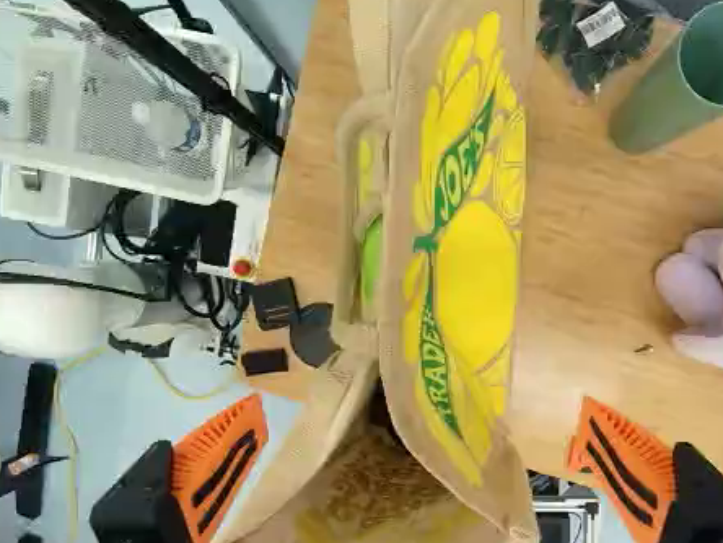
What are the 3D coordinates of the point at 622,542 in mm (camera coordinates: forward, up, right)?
(1054, -875, 841)

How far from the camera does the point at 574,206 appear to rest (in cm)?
49.4

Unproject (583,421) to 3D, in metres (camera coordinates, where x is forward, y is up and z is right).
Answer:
(0.154, -0.066, 0.098)

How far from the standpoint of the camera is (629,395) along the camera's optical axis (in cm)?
47.4

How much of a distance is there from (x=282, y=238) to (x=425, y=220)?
326 mm

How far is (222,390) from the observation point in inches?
54.91

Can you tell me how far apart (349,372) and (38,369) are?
1.706 metres

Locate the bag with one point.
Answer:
(479,263)

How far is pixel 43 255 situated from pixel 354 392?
169.8 centimetres

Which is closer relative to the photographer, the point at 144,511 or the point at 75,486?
the point at 144,511

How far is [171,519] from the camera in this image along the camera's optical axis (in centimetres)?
11.4

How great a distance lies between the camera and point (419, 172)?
0.277m

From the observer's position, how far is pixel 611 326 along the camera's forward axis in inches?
18.93

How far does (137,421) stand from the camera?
1459 millimetres

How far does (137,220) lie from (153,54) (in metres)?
0.591

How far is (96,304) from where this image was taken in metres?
0.573

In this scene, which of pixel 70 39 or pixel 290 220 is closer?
pixel 290 220

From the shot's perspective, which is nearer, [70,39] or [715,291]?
[715,291]
